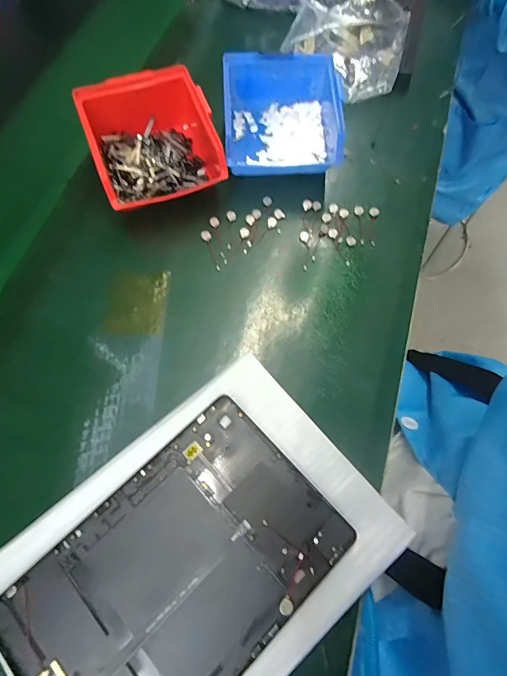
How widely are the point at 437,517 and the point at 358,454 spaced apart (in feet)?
0.323

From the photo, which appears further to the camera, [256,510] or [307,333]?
[307,333]

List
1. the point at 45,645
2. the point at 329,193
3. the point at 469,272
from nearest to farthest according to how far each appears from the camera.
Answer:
1. the point at 45,645
2. the point at 329,193
3. the point at 469,272

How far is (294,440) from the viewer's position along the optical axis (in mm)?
327

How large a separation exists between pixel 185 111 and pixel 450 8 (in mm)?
451

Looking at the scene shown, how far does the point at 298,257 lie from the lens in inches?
15.63

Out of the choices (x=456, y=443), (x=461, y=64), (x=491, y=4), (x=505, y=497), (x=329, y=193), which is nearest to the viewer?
(x=505, y=497)

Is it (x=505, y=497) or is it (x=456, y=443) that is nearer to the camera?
(x=505, y=497)

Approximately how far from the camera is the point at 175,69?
1.306 feet

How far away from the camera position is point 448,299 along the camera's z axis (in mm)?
1255

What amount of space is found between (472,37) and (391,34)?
188mm

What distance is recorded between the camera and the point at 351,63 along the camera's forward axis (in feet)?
1.582

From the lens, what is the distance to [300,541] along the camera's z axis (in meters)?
0.296

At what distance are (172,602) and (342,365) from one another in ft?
0.775

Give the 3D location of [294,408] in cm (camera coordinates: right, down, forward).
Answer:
(3.7, 6.3, 33.7)

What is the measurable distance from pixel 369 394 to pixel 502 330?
1.085 m

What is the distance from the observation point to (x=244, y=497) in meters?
0.309

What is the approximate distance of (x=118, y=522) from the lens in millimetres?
299

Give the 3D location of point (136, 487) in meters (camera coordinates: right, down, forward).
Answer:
(-0.095, 0.122, 0.307)

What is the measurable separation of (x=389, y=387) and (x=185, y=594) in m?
0.238

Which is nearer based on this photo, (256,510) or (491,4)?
(256,510)

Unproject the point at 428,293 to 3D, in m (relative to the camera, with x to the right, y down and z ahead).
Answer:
(0.580, -0.148, 1.271)

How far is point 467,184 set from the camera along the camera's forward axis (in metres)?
0.876
